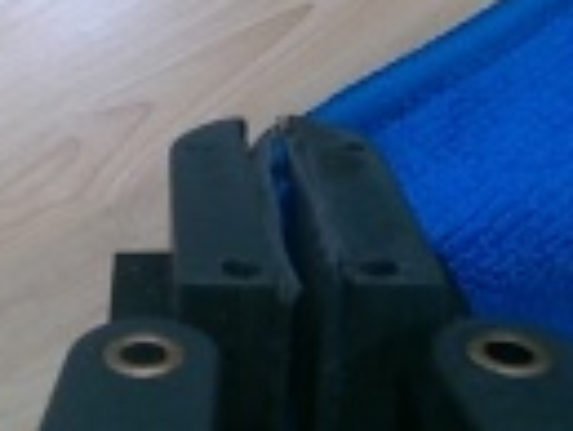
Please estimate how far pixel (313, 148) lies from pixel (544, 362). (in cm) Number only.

3.8

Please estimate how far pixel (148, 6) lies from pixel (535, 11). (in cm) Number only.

18.7

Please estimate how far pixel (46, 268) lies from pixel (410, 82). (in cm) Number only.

14.2

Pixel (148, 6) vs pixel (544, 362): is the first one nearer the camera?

no

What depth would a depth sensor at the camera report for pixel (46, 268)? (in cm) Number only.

24.7

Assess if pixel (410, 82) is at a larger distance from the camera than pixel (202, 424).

yes

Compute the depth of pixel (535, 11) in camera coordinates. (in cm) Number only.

15.3

